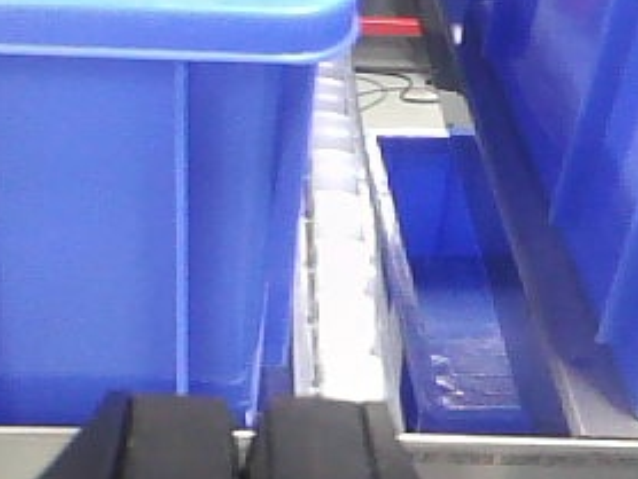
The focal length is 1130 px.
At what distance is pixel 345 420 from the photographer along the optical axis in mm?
114

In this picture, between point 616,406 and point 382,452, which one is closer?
point 382,452

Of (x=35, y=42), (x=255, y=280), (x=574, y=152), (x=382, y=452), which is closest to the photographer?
(x=382, y=452)

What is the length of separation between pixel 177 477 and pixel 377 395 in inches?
12.66

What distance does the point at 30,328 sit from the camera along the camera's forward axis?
33.0cm

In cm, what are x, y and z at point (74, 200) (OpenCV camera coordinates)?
(-6.7, -1.1, 30.6)

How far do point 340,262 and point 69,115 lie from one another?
0.209m

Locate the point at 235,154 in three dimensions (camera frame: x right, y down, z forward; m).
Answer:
(-0.022, -0.022, 0.295)

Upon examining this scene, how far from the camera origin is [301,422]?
111 millimetres

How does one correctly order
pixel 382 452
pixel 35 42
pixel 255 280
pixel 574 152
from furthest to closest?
pixel 574 152 → pixel 255 280 → pixel 35 42 → pixel 382 452

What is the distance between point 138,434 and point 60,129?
0.190 metres

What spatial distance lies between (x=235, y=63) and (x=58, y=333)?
0.107 meters

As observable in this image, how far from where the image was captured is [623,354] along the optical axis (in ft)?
1.239

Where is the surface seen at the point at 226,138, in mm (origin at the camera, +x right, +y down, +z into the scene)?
(-24, -26, 291)

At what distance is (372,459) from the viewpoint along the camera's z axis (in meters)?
0.107

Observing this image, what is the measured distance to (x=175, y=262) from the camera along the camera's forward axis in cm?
31.6

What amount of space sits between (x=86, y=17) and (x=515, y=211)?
25.8 centimetres

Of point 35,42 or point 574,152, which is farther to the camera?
point 574,152

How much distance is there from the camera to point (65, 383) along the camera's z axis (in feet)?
1.136

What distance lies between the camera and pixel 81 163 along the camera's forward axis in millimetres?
299

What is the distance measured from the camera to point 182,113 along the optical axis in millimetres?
281

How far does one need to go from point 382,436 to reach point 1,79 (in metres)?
0.188
